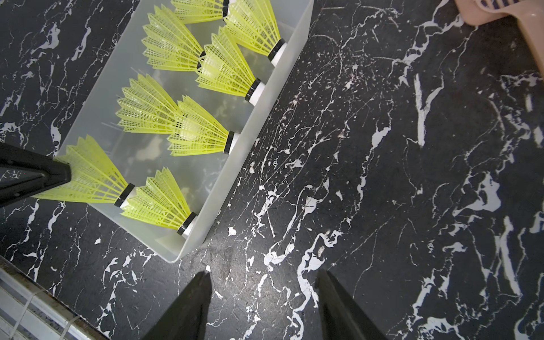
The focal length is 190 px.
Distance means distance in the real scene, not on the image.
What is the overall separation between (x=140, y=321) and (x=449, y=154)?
412 millimetres

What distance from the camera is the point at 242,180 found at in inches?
9.34

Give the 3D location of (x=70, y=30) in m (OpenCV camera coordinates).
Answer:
(-0.290, -0.199, 0.285)

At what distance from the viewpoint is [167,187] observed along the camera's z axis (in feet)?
0.66

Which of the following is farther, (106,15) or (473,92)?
(106,15)

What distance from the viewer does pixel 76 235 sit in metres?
0.26

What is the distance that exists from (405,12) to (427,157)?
16.8 centimetres

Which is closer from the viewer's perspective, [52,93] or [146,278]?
[146,278]

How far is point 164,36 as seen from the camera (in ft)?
0.67

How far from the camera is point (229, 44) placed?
0.639ft

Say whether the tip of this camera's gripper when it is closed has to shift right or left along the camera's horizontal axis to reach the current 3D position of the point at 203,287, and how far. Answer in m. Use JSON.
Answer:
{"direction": "left", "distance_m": 0.026}

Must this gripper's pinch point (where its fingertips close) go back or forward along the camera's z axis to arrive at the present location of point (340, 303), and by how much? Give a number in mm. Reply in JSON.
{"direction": "back", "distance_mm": 21}

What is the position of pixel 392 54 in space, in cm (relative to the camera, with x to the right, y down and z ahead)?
(15.5, -13.3, 23.0)

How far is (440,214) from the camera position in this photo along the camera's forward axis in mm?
209

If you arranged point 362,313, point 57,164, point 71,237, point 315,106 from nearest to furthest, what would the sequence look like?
point 362,313
point 57,164
point 315,106
point 71,237

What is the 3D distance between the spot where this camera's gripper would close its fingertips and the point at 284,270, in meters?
0.14

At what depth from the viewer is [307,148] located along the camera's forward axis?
23.1cm

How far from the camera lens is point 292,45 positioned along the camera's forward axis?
0.642 feet

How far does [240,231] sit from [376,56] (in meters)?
0.26

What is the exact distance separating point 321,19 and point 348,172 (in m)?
0.19

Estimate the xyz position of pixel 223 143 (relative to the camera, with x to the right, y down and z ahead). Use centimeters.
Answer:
(-4.6, -3.1, 21.4)

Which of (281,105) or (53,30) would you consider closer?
(281,105)

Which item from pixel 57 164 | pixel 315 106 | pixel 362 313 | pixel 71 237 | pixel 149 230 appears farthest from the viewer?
pixel 71 237

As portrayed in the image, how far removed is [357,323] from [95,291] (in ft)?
1.06

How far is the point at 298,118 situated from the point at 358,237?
0.15 metres

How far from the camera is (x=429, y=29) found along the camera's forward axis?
0.23 m

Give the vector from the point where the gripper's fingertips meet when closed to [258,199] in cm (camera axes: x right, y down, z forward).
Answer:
(-0.7, -2.0, 13.8)
